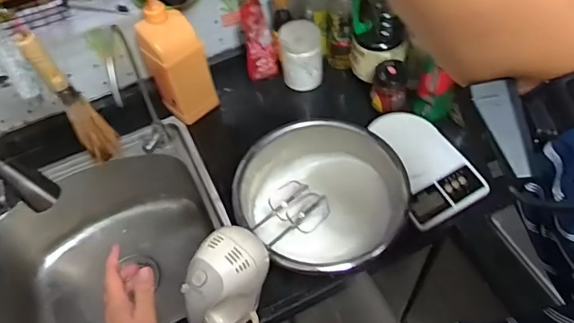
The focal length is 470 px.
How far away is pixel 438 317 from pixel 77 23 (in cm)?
101.9

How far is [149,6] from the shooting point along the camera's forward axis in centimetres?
78.2

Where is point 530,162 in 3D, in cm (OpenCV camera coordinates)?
(15.0, 0.1, 28.7)

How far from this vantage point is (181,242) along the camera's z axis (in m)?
1.058

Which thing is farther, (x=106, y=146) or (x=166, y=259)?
(x=166, y=259)

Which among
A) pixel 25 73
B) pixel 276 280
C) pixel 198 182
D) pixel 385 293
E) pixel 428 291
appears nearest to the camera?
pixel 25 73

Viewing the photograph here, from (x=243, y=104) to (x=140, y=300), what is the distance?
0.616 metres

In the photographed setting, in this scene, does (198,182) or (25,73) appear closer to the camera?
(25,73)

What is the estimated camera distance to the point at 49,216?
951 mm

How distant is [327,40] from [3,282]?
76.9cm

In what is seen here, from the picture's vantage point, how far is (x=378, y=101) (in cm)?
90.8

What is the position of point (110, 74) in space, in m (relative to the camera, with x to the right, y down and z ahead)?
(-0.244, -0.121, 0.647)

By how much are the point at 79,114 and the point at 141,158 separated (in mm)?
279

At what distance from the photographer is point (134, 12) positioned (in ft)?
2.745

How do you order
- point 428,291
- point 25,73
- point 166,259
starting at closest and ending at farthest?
1. point 25,73
2. point 166,259
3. point 428,291

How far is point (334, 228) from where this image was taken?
2.589ft

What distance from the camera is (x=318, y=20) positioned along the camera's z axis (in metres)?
0.960

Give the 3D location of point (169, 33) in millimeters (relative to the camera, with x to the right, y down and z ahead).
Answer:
(-200, -218, 795)

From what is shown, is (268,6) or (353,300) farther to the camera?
(353,300)

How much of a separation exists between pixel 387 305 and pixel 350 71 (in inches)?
31.28

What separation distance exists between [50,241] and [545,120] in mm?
940

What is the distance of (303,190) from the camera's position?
2.511 ft

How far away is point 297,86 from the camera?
992 mm
